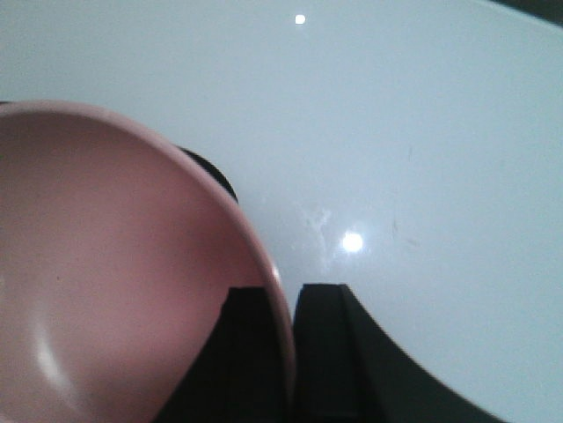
Which one is farther, camera-wise: point (214, 153) or point (149, 174)?
=> Point (214, 153).
Point (541, 236) vs point (24, 265): is the first one nearer the camera? Return a boolean.
=> False
From where this photo was taken, how far away is point (337, 128)? (Unit: cm)
=> 45 centimeters.
closer one? point (219, 307) / point (350, 90)
=> Point (219, 307).
